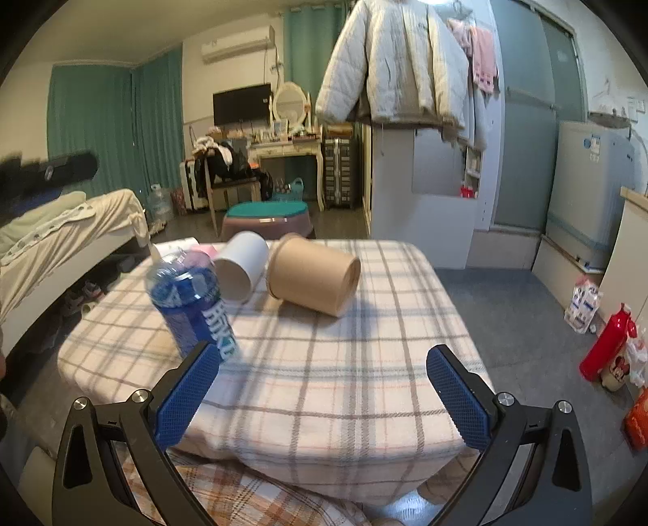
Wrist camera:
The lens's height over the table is 7.8 inches.
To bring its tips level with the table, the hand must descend 4.0 inches.
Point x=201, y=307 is 3.0 inches above the table.
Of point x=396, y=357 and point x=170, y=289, point x=396, y=357 is lower.
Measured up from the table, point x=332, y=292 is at 1.8 inches.
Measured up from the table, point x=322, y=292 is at 1.7 inches.
